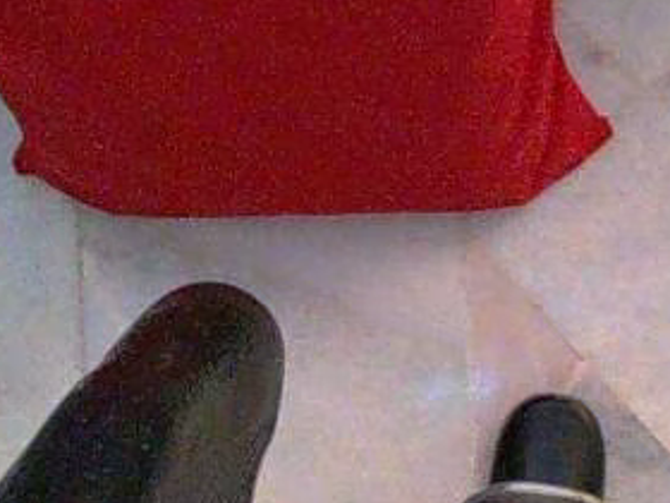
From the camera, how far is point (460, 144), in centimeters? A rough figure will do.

About 52cm

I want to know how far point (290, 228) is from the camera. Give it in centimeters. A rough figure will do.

About 64cm

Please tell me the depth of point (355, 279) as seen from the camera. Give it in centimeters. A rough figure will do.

About 63cm

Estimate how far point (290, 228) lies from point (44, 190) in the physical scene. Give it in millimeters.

About 179mm

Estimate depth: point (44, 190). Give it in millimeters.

About 686mm

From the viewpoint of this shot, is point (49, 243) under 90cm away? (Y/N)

Y

